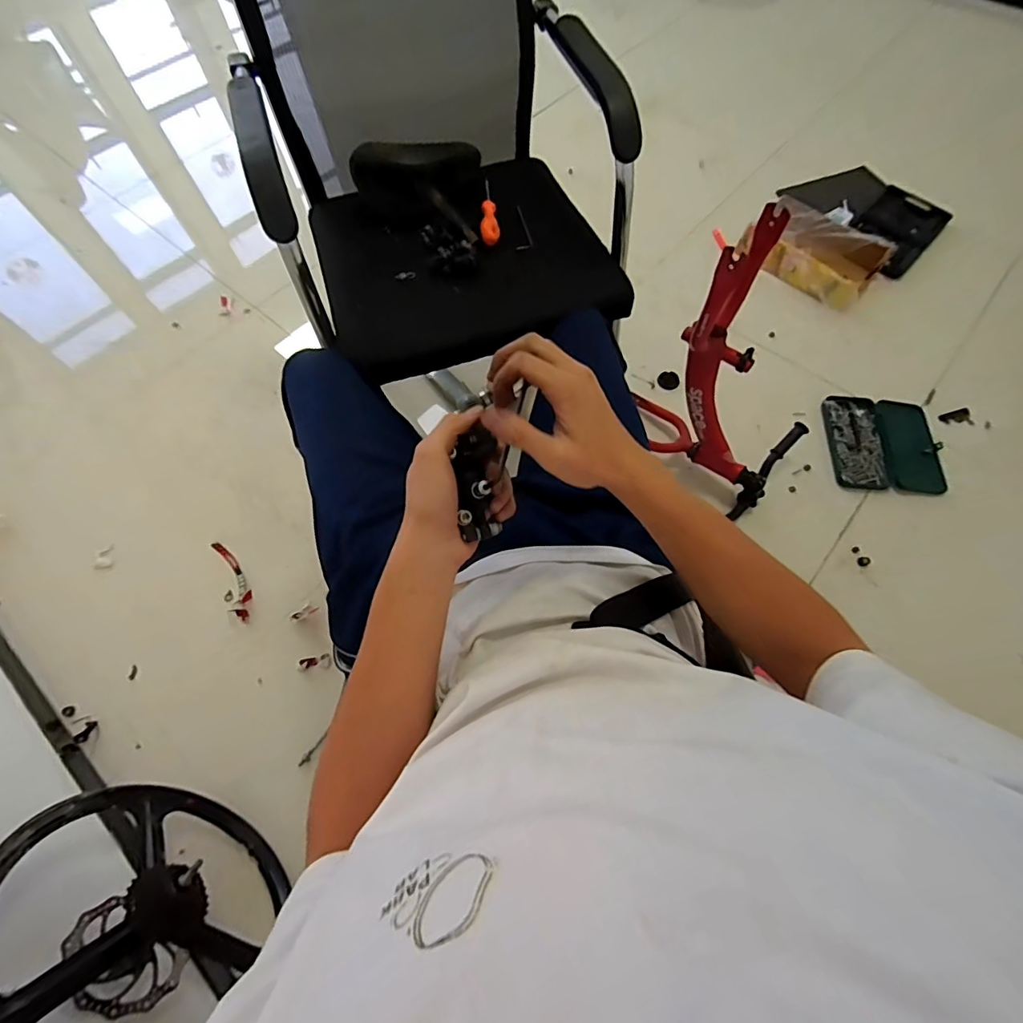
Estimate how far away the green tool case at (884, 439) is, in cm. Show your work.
Edge pixels: (828, 445), (938, 445)
Actual span across the view ≈ 26.5 cm
Apparent span = 938 − 828 = 110 px
Focal length ≈ 490 px
Depth = focal length × actual span ÷ apparent span = 490 × 26.5 ÷ 110 = 118.0 cm
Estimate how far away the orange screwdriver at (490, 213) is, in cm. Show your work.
Edge pixels: (485, 178), (496, 243)
Actual span across the view ≈ 11.7 cm
Apparent span = √((496 − 485)² + (243 − 178)²) = 66 px
Depth = focal length × actual span ÷ apparent span = 490 × 11.7 ÷ 66 = 86.9 cm
